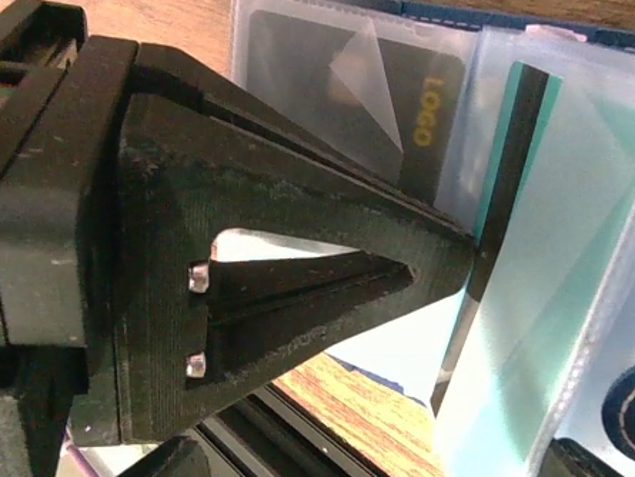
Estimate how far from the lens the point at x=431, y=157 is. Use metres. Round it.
Approx. 0.13 m

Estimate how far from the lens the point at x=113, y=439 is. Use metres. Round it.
Approx. 0.11 m

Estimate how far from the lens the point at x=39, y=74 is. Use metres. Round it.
Approx. 0.09 m

